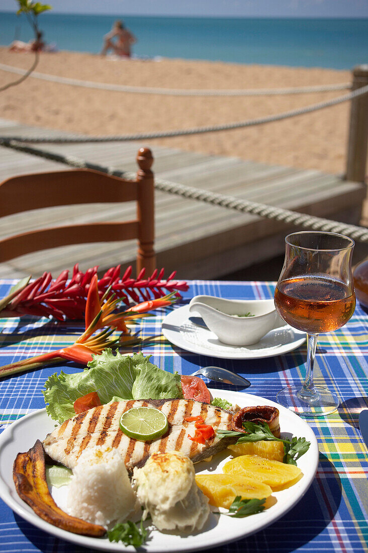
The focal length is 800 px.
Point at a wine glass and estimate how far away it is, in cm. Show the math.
Position in the image: (314, 305)
Edge pixels: (307, 415), (319, 233)
Size in pixels = sqrt((319 - 307)**2 + (415 - 233)**2) = 182 px
True size ~ 17.6 cm
Distance from the camera = focal length * true size / size in pixels = 800 * 17.6 / 182 = 77.4 cm
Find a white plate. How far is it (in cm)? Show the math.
Position in the image: (216, 348)
Edge pixels: (162, 331), (300, 345)
Size in pixels = sqrt((300 - 162)**2 + (345 - 331)**2) = 139 px
True size ~ 15.5 cm
Distance from the camera = focal length * true size / size in pixels = 800 * 15.5 / 139 = 89.2 cm
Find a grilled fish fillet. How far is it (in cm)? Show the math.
Position in the image: (131, 447)
Edge pixels: (44, 439), (231, 424)
Size in pixels = sqrt((231 - 44)**2 + (439 - 424)**2) = 188 px
True size ~ 15.7 cm
Distance from the camera = focal length * true size / size in pixels = 800 * 15.7 / 188 = 66.8 cm
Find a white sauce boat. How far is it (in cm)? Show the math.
Position in the image: (234, 324)
Edge pixels: (189, 310), (283, 326)
Size in pixels = sqrt((283 - 189)**2 + (326 - 310)**2) = 95 px
True size ~ 10.5 cm
Distance from the camera = focal length * true size / size in pixels = 800 * 10.5 / 95 = 88.4 cm
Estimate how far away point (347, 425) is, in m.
0.755
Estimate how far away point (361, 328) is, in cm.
95.7
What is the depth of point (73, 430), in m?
0.682
